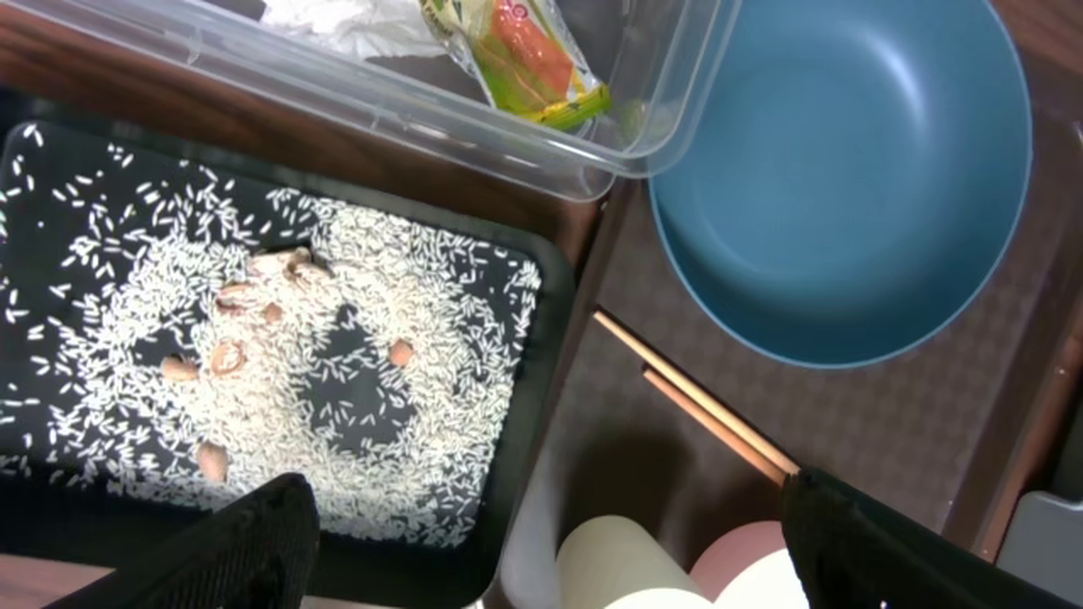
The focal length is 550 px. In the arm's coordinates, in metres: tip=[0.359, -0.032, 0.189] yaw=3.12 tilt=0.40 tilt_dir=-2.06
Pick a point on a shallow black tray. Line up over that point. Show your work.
Shallow black tray: pixel (61, 525)
Going straight down, the gripper lands at: (472, 331)
Offset right in the image: about -0.191 m
Offset up in the image: about -0.088 m
Image right, in the arm's axes = (cos(yaw), sin(yaw)) = (cos(3.12), sin(3.12)) = (-1.000, 0.022)
Image up, in the arm's axes = (-sin(yaw), cos(yaw)) = (-0.022, -1.000)
Move = offset right * image right + offset up * image up = -0.191 * (-1.000, 0.022) + (-0.088) * (-0.022, -1.000) = (0.193, 0.084) m
Goal = tip + move = (0.359, -0.032) + (0.193, 0.084) = (0.552, 0.052) m
Length of the move = sqrt(0.193^2 + 0.084^2) = 0.210 m
Lined up to begin with (within 0.02 m)? 0.210 >= 0.02, so no
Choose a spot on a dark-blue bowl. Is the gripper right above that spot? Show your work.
Dark-blue bowl: pixel (840, 195)
Going straight down, the gripper lands at: (472, 331)
Offset right in the image: about 0.206 m
Offset up in the image: about 0.076 m
Image right, in the arm's axes = (cos(yaw), sin(yaw)) = (cos(3.12), sin(3.12)) = (-1.000, 0.022)
Image up, in the arm's axes = (-sin(yaw), cos(yaw)) = (-0.022, -1.000)
Move = offset right * image right + offset up * image up = 0.206 * (-1.000, 0.022) + 0.076 * (-0.022, -1.000) = (-0.208, -0.071) m
Goal = tip + move = (0.359, -0.032) + (-0.208, -0.071) = (0.151, -0.103) m
Length of the move = sqrt((-0.208)^2 + (-0.071)^2) = 0.220 m
Lined up (within 0.02 m)? 0.220 >= 0.02, so no
